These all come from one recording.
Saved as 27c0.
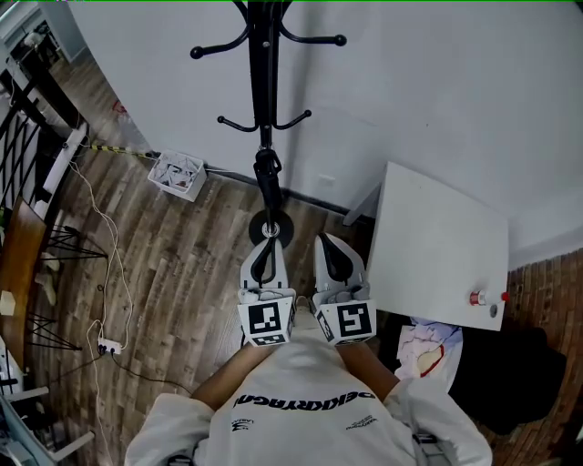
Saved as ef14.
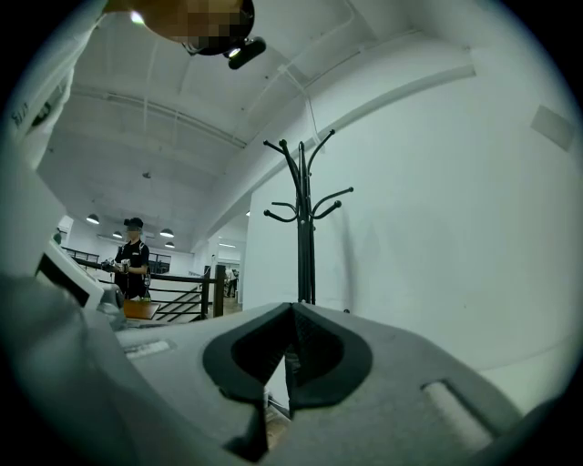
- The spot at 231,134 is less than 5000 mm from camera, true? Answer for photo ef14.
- Yep.
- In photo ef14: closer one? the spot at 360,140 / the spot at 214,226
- The spot at 360,140.
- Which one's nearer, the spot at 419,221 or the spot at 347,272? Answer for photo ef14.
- The spot at 419,221.
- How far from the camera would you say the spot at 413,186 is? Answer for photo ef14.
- ~477 mm.
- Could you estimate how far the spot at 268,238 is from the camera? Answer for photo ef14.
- ~1188 mm.
